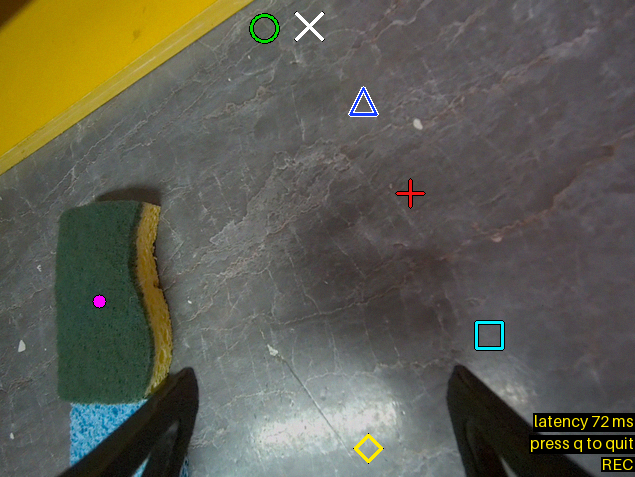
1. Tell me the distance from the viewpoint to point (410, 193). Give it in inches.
5.4 inches.
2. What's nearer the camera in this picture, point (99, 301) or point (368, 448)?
I'd say point (368, 448).
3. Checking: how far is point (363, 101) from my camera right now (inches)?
Depth: 5.8 inches.
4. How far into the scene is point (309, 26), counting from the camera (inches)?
6.2 inches from the camera.
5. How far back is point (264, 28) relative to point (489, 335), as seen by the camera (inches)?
1.7 inches more distance.
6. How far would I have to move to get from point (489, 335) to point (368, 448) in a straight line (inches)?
3.1 inches or so.
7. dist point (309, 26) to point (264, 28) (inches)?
That's roughly 1.2 inches.
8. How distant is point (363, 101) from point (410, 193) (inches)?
It comes to 2.1 inches.
